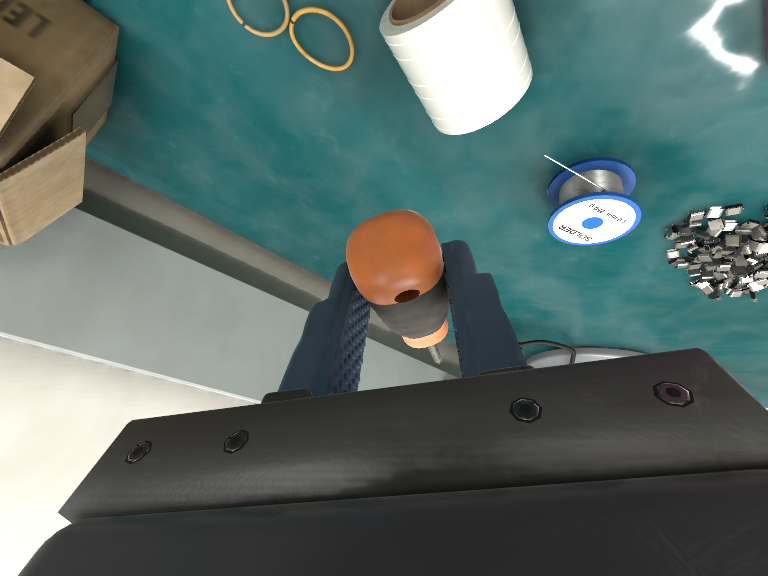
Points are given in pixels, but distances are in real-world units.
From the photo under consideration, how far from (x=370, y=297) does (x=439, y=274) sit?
2.4cm

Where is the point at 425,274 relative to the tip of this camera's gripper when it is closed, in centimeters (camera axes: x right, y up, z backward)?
(0.4, -0.3, 3.9)

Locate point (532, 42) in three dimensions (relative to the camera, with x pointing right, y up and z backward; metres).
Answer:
(0.075, 0.123, -0.181)

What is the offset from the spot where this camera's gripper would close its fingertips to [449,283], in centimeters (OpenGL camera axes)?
(1.2, -0.6, 3.5)

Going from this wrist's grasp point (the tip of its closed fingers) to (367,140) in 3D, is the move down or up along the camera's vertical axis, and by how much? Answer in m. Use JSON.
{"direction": "up", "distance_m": 0.098}

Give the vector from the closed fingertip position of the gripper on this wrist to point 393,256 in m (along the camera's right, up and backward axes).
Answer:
(-0.006, 0.003, 0.041)

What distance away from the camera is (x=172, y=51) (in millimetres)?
222

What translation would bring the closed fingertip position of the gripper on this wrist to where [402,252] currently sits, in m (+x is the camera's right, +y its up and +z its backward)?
(-0.003, 0.004, 0.041)

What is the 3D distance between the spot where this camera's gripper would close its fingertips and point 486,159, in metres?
0.143

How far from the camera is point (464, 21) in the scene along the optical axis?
0.135m

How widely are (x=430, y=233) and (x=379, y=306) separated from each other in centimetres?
3.1

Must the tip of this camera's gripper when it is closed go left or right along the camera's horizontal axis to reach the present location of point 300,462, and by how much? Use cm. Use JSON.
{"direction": "left", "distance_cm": 2.2}

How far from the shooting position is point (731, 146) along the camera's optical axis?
0.688 ft

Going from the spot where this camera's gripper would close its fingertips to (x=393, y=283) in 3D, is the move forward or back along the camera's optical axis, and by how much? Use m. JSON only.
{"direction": "back", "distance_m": 0.040}

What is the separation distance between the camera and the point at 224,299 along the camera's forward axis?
35.7 cm

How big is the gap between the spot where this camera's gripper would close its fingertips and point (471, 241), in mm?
205

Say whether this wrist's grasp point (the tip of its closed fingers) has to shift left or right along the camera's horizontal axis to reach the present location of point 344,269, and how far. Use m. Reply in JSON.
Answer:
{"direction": "left", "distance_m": 0.025}

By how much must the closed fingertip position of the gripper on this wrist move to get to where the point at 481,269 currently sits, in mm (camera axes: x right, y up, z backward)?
(95, 13, -229)

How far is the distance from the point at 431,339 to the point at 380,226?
3.50 inches

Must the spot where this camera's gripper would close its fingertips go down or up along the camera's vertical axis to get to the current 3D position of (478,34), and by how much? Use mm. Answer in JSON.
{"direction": "up", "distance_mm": 92}
